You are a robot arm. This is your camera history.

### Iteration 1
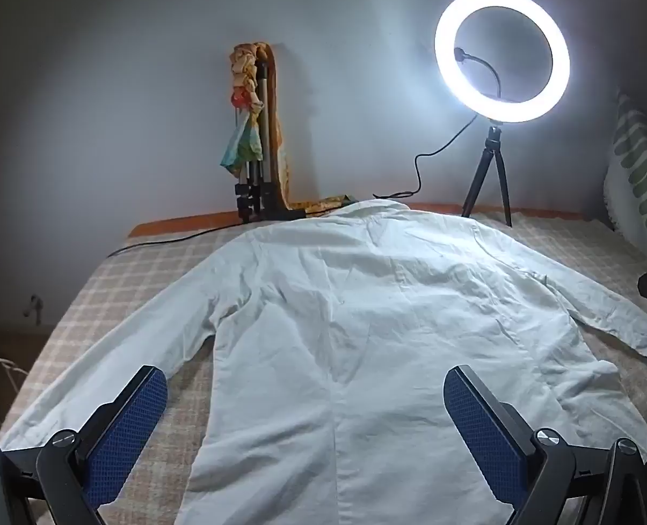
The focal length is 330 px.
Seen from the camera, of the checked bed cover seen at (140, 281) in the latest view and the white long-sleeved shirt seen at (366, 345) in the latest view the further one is the checked bed cover.
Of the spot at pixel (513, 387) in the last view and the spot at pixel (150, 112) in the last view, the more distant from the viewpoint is the spot at pixel (150, 112) in the last view.

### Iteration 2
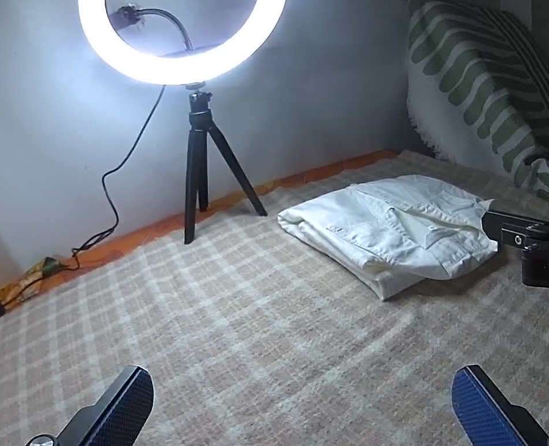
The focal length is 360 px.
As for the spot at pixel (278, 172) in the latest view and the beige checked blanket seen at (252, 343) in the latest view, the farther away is the spot at pixel (278, 172) in the latest view.
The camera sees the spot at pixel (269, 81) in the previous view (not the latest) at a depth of 51.6 cm.
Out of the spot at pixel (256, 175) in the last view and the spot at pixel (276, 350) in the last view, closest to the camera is the spot at pixel (276, 350) in the last view.
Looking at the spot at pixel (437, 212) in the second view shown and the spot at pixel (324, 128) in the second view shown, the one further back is the spot at pixel (324, 128) in the second view shown.
